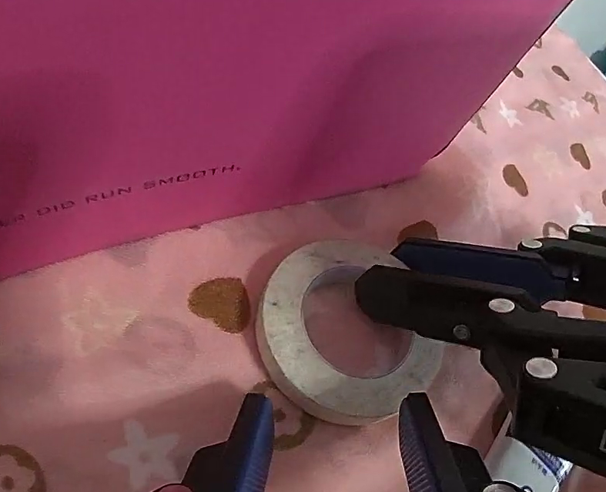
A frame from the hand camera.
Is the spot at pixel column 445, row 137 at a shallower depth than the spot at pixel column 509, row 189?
yes
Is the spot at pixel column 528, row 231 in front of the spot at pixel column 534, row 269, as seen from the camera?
no
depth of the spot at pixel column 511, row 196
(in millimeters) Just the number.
205
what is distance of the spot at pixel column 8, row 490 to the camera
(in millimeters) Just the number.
93
